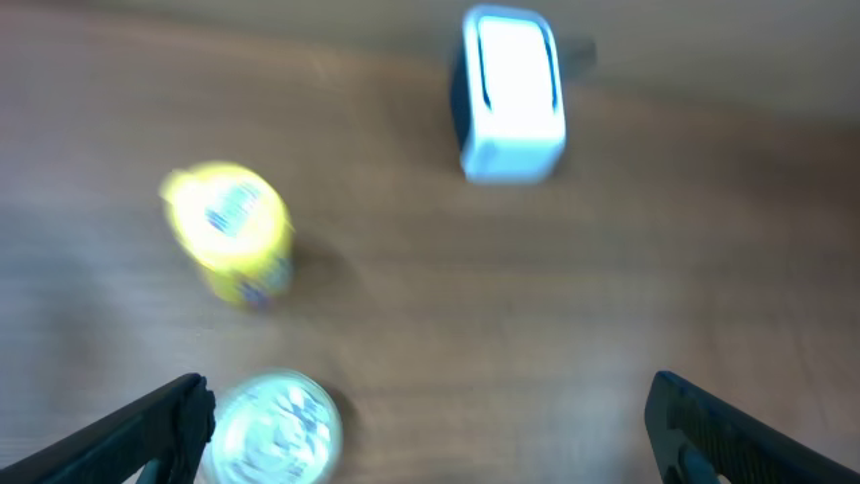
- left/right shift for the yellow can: left by 0.106m
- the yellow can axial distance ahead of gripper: 0.140m
